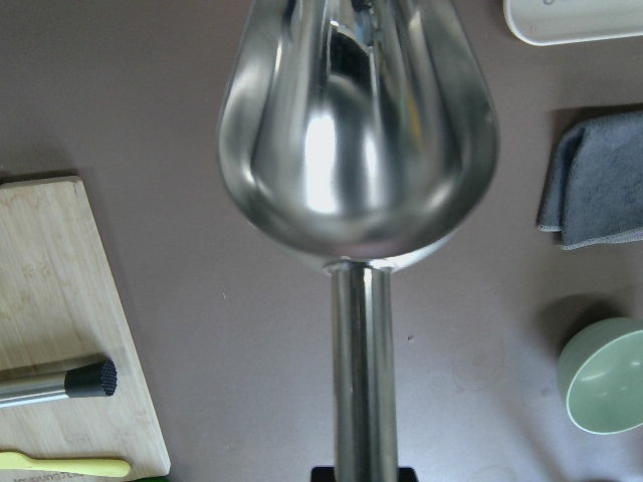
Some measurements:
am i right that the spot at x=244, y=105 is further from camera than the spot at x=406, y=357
No
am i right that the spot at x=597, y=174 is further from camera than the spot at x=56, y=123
Yes
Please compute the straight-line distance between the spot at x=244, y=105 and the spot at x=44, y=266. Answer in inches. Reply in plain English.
Straight-line distance, the spot at x=244, y=105 to the spot at x=44, y=266: 13.5 inches.
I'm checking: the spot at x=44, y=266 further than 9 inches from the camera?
Yes
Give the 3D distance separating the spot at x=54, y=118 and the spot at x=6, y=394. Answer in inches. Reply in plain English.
The distance separating the spot at x=54, y=118 and the spot at x=6, y=394 is roughly 9.5 inches.
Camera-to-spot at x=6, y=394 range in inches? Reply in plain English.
The depth at the spot at x=6, y=394 is 15.8 inches.
